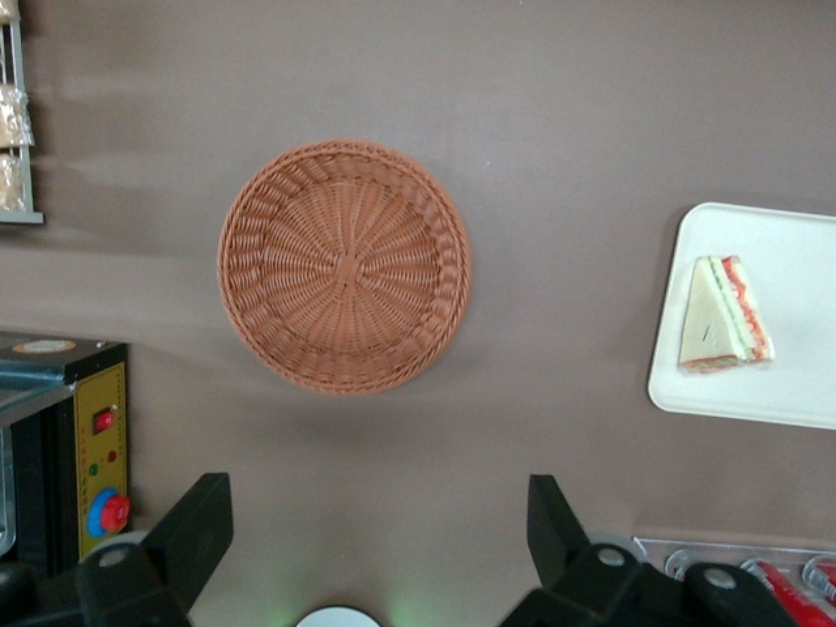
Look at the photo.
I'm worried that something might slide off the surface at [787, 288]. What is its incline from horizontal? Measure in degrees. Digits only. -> 1
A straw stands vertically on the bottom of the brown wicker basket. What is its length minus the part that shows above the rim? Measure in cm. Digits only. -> 4.7
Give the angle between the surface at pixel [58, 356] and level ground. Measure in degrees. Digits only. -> 89
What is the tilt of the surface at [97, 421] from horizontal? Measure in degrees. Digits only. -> 90
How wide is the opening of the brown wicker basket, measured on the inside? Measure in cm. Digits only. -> 27.6
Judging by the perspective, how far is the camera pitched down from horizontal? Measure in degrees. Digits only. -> 81
